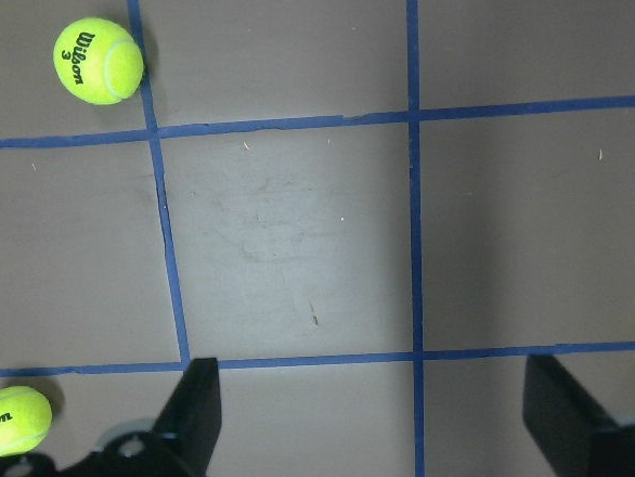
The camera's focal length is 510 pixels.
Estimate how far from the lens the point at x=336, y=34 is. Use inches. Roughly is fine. 17 inches
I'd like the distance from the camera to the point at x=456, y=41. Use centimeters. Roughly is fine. 44 centimeters
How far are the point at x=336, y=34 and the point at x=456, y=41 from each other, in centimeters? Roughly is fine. 11 centimeters
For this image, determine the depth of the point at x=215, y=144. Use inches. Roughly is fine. 19 inches
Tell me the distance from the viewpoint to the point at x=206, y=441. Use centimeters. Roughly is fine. 13 centimeters
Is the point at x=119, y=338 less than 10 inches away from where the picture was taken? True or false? False
